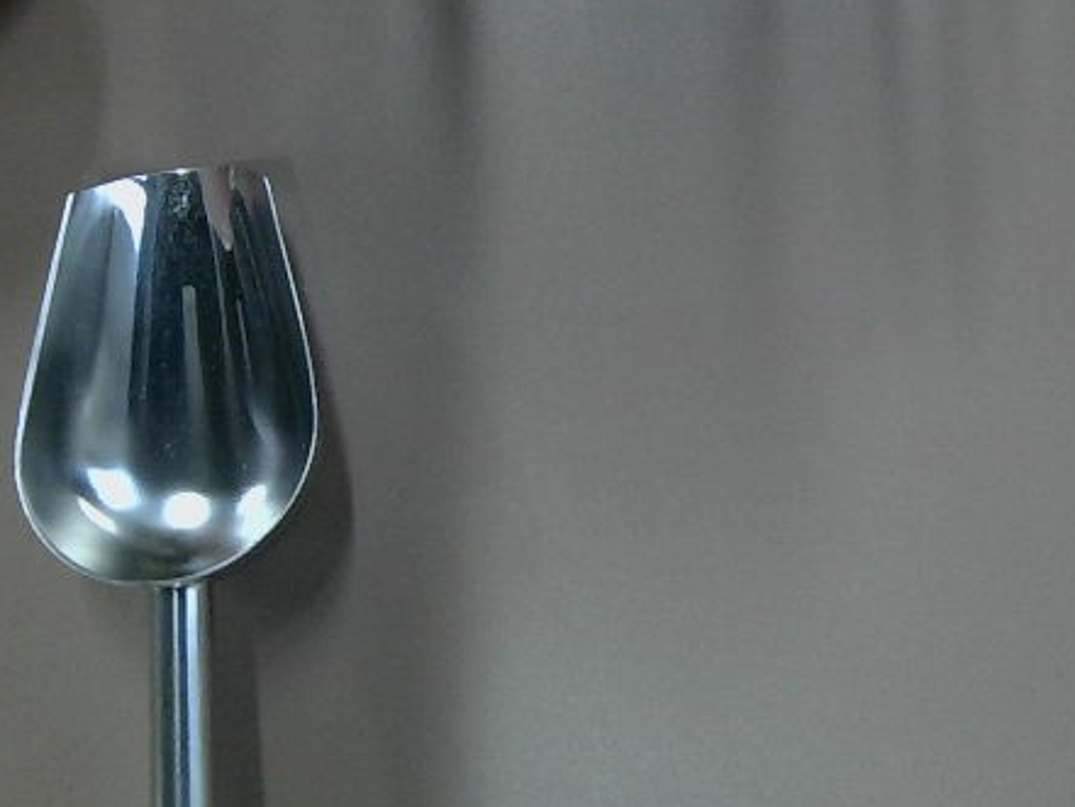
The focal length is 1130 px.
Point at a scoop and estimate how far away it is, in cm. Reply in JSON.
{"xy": [166, 420], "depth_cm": 37.4}
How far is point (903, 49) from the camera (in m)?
0.404
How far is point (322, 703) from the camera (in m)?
0.394
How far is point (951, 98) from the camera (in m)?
0.403
